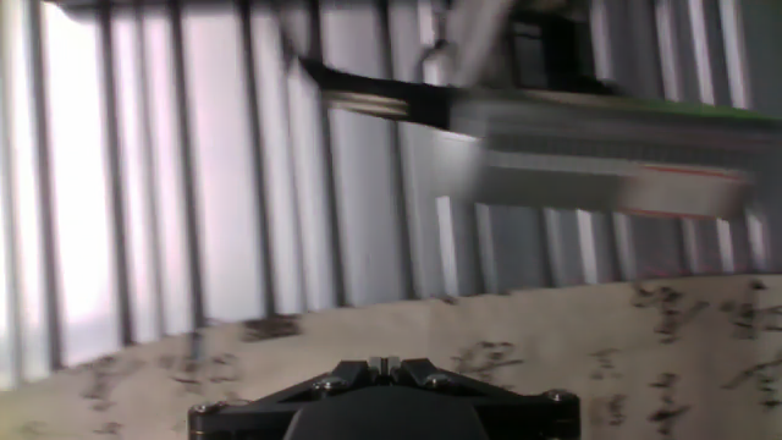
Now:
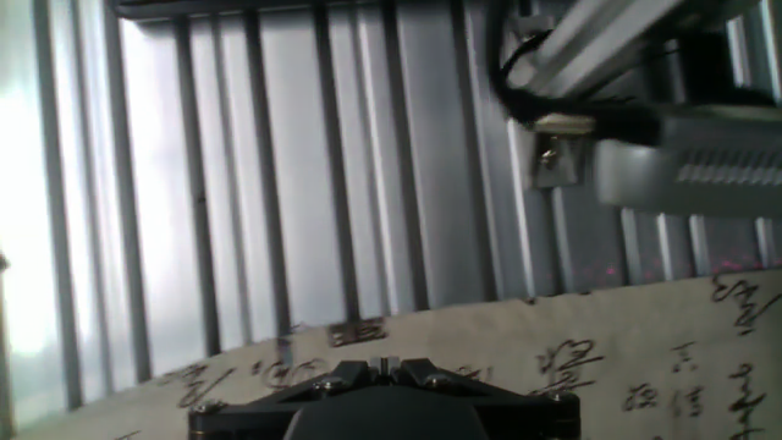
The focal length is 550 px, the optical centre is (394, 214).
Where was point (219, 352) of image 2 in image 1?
[133, 344]
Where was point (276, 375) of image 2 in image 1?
[186, 369]
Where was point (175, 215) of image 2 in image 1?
[93, 208]
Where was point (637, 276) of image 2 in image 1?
[560, 279]
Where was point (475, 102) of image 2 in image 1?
hidden
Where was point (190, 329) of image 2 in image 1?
[104, 323]
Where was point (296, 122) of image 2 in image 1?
[218, 116]
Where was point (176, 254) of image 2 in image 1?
[93, 247]
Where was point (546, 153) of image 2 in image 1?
hidden
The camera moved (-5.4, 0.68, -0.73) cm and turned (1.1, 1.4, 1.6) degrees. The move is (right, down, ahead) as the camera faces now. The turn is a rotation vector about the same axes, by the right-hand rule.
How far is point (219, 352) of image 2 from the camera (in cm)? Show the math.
Match in image 1: (133, 344)
Lens distortion: small
With the camera's turn undone = (133, 344) rotated by (-1.1, -1.4, -1.6) degrees = (119, 364)
Parallax in x = 119 - 219 = -100 px
Pixels from centre = 119 - 394 = -275 px
Depth = (focal length * move right - pixels from centre * move ahead) / parallax = (550 * (-5.4) - (-275) * (-0.73)) / (-100) = (-2970 - 200.75) / (-100) = -3170.75 / (-100) = 31.7 cm
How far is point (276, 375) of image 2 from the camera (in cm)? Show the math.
Match in image 1: (186, 369)
Lens distortion: small
With the camera's turn undone = (186, 369) rotated by (-1.1, -1.4, -1.6) degrees = (174, 388)
Parallax in x = 174 - 276 = -102 px
Pixels from centre = 174 - 394 = -220 px
Depth = (focal length * move right - pixels from centre * move ahead) / parallax = (550 * (-5.4) - (-220) * (-0.73)) / (-102) = (-2970 - 160.6) / (-102) = -3130.6 / (-102) = 30.7 cm
